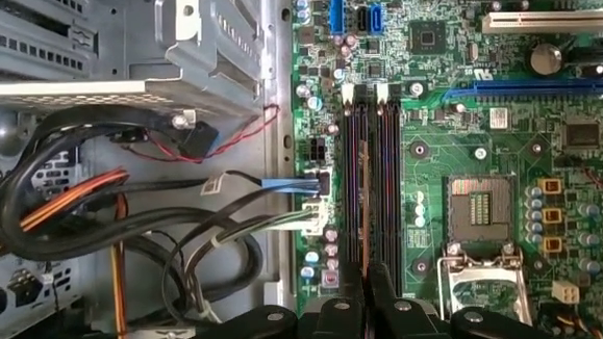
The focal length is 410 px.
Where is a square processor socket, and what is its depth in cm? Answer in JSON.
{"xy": [480, 202], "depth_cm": 26.3}
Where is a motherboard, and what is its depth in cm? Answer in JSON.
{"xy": [480, 106], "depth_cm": 26.3}
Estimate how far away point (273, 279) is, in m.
0.272
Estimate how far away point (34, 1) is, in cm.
21.8
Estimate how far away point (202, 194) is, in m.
0.256
